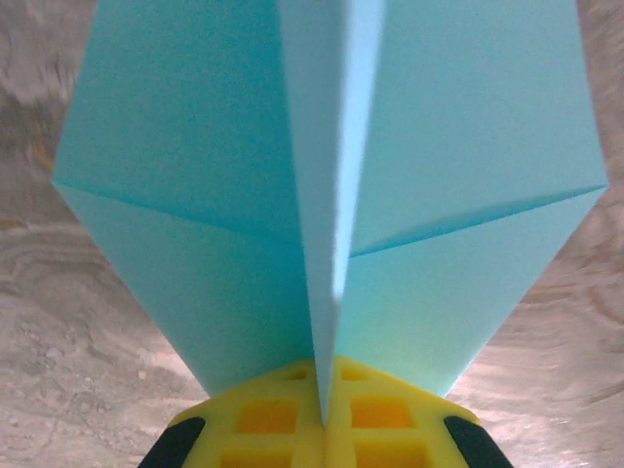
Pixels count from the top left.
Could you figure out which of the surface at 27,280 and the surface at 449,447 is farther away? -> surface at 27,280
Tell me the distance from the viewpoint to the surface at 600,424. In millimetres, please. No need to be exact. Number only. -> 156
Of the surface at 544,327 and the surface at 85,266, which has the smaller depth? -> surface at 85,266
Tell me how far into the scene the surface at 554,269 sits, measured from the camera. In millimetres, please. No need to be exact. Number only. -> 132
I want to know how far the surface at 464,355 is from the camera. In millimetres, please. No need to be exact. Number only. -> 89
